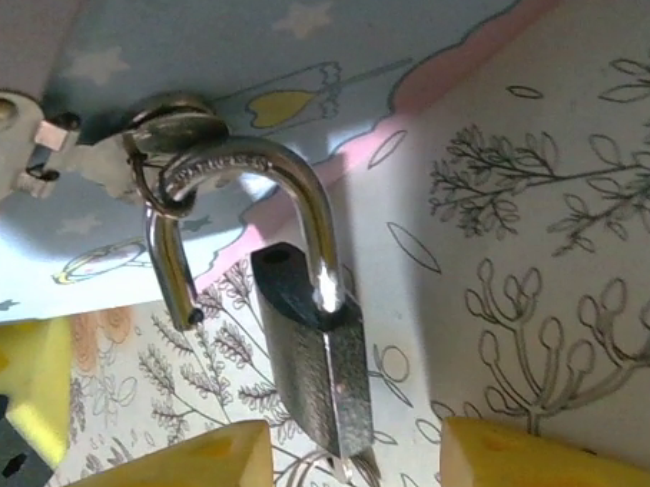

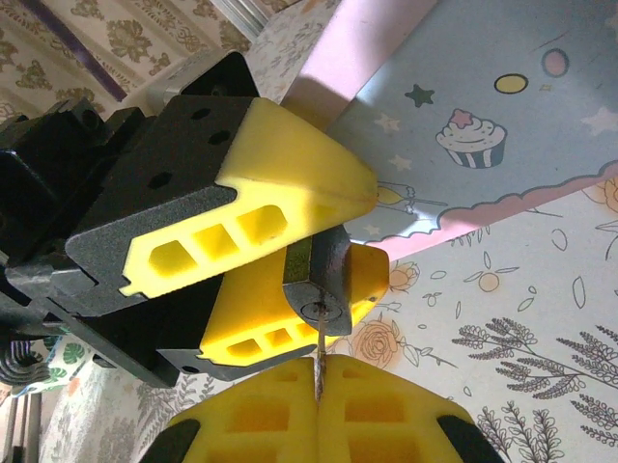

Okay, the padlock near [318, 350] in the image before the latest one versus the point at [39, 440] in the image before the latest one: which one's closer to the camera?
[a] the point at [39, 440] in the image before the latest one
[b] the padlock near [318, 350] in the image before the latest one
[b]
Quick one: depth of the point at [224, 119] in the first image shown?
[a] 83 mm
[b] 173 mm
[a]
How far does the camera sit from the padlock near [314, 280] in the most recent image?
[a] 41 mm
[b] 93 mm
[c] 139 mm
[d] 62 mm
[b]
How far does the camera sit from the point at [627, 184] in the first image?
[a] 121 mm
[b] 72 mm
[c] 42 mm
[b]
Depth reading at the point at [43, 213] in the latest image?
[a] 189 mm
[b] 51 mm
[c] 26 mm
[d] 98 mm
[d]
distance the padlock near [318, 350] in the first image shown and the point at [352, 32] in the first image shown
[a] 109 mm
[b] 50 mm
[b]
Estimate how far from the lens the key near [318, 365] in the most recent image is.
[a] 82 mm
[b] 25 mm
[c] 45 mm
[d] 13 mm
[a]
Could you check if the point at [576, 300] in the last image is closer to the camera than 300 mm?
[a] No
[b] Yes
[b]
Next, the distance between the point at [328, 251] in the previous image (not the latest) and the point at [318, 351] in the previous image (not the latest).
19 mm
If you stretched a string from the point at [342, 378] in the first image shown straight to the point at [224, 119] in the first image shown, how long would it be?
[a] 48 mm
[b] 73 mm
[a]
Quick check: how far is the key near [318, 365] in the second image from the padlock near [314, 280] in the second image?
20 mm
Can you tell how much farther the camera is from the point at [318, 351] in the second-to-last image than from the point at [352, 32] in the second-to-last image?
22 mm
